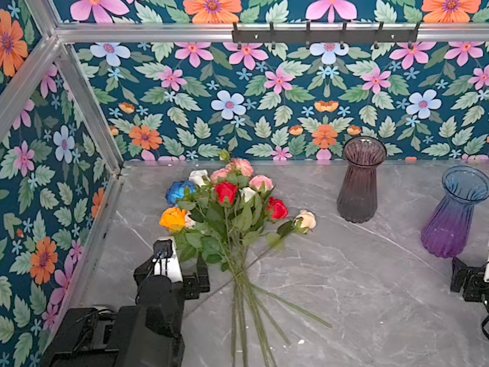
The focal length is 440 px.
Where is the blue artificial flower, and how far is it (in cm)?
(175, 194), 103.7 cm
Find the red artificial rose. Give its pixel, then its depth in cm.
(224, 190), 104.4 cm
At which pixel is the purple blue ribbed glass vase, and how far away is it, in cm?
(446, 232), 96.7 cm
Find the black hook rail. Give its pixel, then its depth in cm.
(381, 35), 91.9 cm
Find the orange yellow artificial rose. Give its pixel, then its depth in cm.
(174, 219), 104.9 cm
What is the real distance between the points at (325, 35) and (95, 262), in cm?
74.9
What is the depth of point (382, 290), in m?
0.979
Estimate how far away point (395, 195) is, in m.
1.161
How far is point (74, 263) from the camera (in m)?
1.067
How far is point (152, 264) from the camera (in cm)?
91.9
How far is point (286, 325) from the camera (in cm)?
93.1
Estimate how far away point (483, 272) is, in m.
0.827
